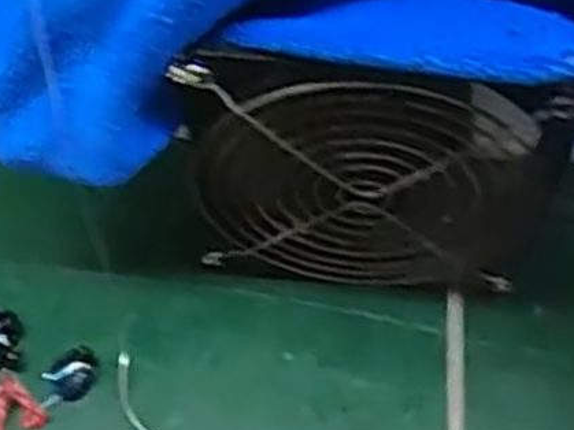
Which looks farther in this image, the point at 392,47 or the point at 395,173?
the point at 395,173

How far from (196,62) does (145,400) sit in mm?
128

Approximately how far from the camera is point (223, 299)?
0.372 meters

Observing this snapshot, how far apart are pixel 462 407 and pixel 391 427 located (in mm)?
27

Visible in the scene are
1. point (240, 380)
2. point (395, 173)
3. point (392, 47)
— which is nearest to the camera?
point (392, 47)

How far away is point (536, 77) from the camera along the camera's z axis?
266mm

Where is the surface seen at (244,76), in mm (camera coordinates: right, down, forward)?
(-13, -40, 290)

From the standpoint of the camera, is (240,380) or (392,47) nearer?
(392,47)

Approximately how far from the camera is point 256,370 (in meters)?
0.356

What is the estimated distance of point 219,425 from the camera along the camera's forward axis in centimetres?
34.5

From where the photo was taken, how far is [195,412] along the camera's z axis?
347 mm

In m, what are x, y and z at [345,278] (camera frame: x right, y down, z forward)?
(0.023, 0.025, 0.382)

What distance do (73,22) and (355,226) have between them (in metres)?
0.119

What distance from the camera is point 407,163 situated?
316mm

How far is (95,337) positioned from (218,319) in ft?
0.151

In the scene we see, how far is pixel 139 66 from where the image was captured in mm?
286

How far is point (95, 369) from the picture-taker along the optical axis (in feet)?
1.157

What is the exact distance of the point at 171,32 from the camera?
0.278 meters

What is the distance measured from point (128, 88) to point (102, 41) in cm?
1.6

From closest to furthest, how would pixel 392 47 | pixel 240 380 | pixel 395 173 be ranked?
pixel 392 47 < pixel 395 173 < pixel 240 380

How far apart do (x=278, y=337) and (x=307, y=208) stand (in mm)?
54

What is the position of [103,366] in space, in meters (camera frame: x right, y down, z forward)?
(-0.067, 0.055, 0.353)

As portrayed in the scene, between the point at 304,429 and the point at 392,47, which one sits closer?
the point at 392,47
